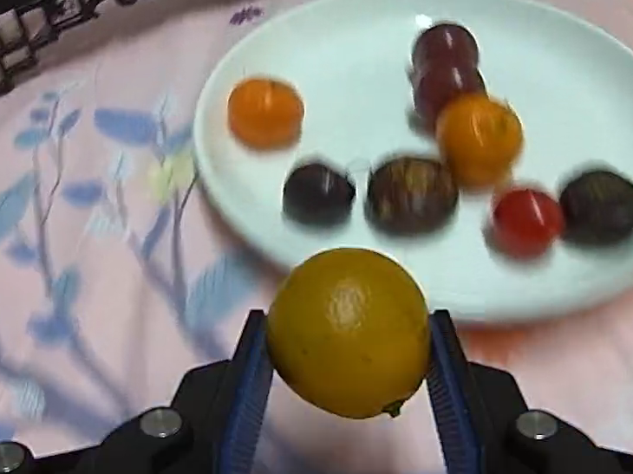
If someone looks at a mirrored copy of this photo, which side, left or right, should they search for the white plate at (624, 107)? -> Left.
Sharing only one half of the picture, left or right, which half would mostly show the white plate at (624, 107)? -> Right.
